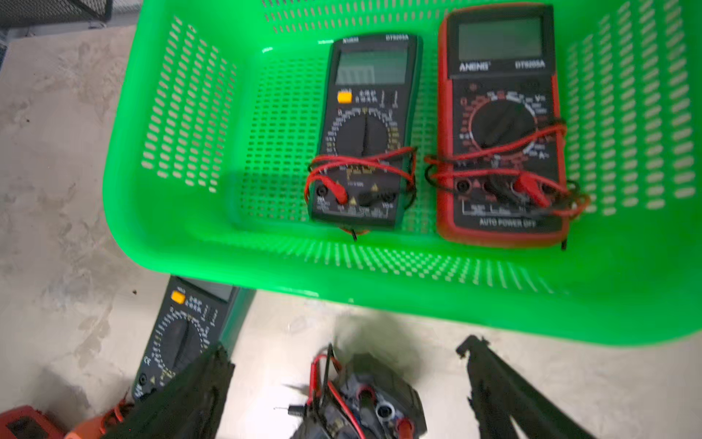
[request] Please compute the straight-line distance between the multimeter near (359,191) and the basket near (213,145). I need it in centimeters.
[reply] Approximately 16.6 cm.
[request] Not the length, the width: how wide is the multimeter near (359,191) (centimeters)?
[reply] Approximately 7.8 cm.
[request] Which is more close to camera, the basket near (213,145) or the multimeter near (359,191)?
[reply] The multimeter.
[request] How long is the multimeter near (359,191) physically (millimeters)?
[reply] Approximately 178 mm.
